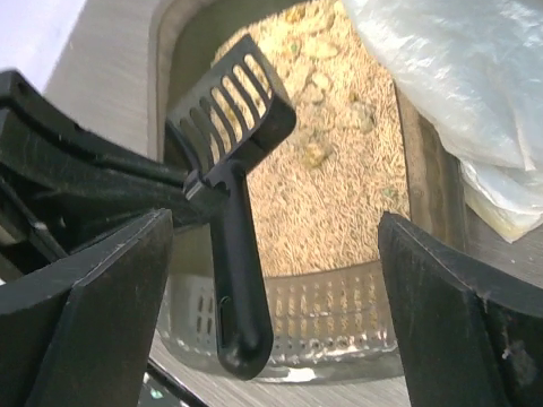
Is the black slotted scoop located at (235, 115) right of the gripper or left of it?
left
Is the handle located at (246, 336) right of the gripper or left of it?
left
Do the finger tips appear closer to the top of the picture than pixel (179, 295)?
yes
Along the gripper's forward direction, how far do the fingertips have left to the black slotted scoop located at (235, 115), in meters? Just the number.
0.135
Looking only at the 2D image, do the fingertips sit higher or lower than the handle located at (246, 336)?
higher
